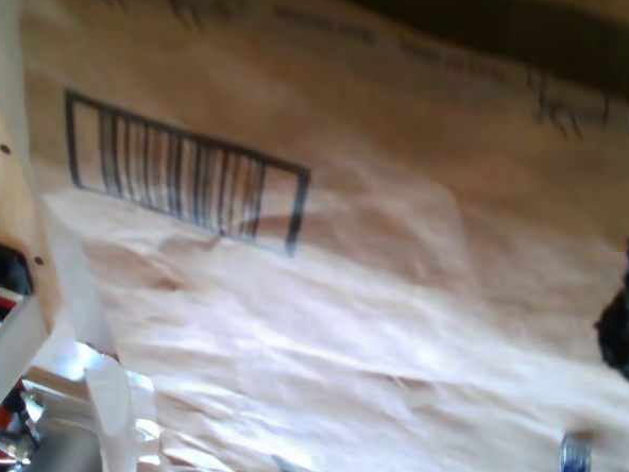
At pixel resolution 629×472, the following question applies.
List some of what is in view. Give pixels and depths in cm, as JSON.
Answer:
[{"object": "printed barcode", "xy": [185, 175], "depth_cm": 19.2}, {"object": "paper", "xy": [375, 300], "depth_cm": 21.4}]

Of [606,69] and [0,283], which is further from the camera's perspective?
[0,283]

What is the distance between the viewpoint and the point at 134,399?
398 mm

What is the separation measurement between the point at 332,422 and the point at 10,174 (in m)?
0.245

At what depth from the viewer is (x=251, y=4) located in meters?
0.161

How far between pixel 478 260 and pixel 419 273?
19mm

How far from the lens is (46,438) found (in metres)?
0.618

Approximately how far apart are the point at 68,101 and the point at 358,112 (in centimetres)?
8.6

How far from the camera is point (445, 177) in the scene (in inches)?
6.64

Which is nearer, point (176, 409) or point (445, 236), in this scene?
point (445, 236)

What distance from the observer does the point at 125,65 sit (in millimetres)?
176

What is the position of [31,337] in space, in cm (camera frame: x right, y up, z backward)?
(-22.1, -7.9, -50.7)

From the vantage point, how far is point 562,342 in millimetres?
201

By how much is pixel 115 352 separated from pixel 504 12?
0.283 metres

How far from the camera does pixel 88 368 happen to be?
15.37 inches

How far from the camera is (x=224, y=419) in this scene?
14.89 inches

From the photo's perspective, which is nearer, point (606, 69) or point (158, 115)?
point (606, 69)

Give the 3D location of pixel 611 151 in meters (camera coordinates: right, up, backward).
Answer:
(0.071, 0.020, -0.157)
